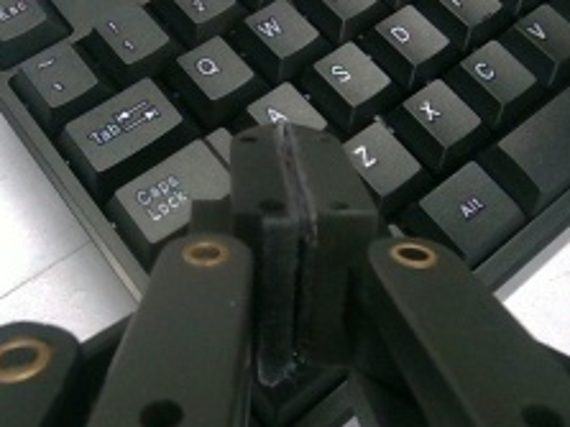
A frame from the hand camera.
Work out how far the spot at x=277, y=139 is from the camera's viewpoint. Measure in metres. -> 0.097 m
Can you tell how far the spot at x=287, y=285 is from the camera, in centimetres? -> 8.1 cm
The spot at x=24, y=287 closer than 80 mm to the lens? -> No
